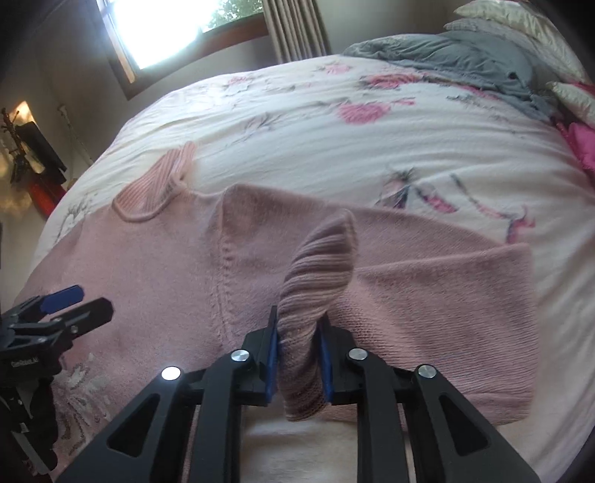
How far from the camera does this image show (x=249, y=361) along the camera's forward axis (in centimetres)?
7.3

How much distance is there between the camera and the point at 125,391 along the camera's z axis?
0.489 feet

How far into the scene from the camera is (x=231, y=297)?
0.17 metres

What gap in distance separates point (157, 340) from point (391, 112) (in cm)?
37.9

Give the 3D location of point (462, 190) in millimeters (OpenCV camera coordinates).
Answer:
(150, -58, 162)

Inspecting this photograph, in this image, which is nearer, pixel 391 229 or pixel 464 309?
pixel 464 309

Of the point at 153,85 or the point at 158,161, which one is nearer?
the point at 158,161

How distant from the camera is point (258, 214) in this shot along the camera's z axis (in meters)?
0.21

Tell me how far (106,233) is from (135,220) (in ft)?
0.21

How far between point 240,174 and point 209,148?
5.53 inches

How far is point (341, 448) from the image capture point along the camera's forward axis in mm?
102

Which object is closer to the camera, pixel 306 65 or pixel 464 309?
pixel 464 309

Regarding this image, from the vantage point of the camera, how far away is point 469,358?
0.11 meters

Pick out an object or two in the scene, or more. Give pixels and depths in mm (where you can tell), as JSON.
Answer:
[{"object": "ribbed sleeve cuff", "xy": [316, 275], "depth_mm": 100}, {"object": "window", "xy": [174, 26]}]

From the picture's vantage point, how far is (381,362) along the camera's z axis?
0.228ft

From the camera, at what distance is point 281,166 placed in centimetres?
24.6

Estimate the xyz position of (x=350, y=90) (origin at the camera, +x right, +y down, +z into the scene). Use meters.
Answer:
(0.103, -0.314, 0.351)

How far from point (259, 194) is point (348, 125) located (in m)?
0.15
